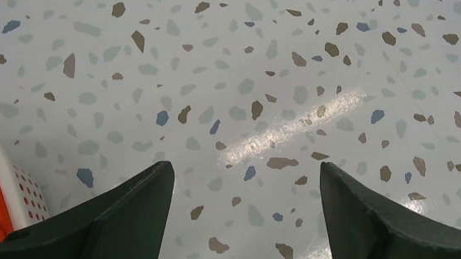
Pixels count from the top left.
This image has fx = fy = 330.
Q1. Give the distance from the end effector fingertips to the basket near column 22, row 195. [meters] Format: JSON
A1. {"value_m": 0.17}

